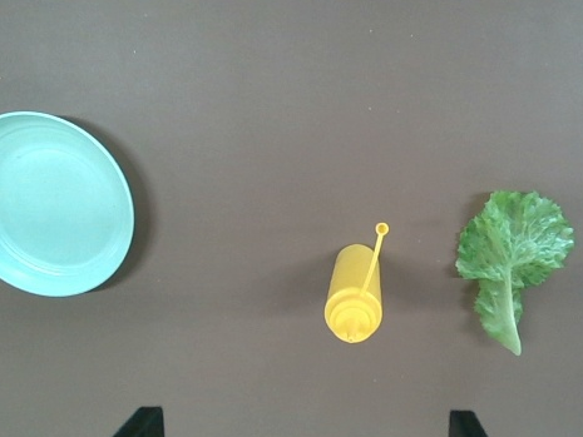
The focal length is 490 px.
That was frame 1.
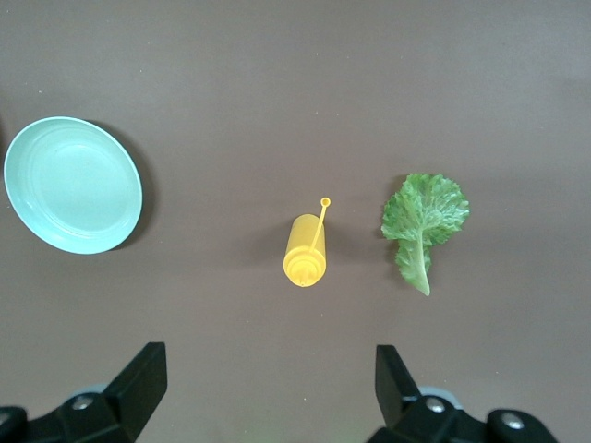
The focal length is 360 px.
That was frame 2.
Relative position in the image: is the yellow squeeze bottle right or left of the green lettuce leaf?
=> Left
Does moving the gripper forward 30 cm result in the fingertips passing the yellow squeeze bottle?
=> Yes
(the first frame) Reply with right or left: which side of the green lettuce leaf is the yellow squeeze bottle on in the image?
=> Left
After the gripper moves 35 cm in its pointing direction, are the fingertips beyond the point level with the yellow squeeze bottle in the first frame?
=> Yes
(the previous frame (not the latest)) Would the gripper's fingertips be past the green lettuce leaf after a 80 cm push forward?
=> Yes
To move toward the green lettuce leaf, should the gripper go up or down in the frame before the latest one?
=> Up
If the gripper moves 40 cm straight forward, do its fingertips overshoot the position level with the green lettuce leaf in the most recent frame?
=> Yes
